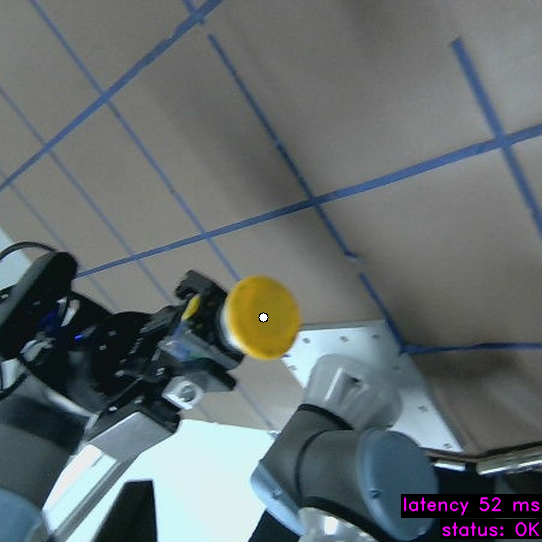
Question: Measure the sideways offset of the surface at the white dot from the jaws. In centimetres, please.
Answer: Left 2.3 cm

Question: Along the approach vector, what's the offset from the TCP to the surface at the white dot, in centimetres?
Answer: 18.7 cm

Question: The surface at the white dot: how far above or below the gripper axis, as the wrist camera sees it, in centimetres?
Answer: Up 1.9 cm

